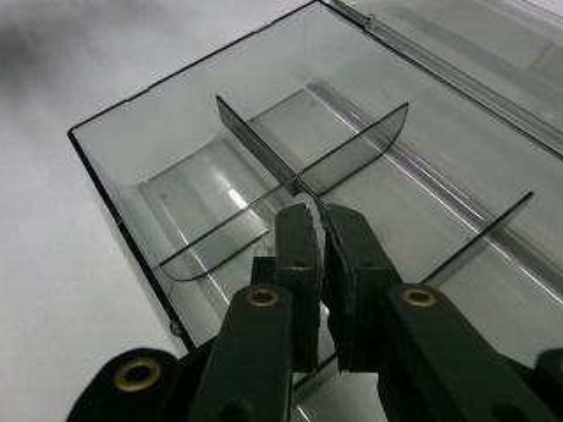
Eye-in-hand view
the long divider located at column 263, row 153 distance from lens (cm): 16
z offset the spot at column 546, row 81 from the cross divider located at column 354, row 146 (cm): 4
the spot at column 27, row 44 camera distance (cm): 26
the spot at column 437, row 43/the spot at column 333, row 196 farther from lens: spot at column 437, row 43
viewer distance to the spot at column 426, row 30 (cm): 22
the spot at column 396, row 157 depth from viewpoint (cm): 17
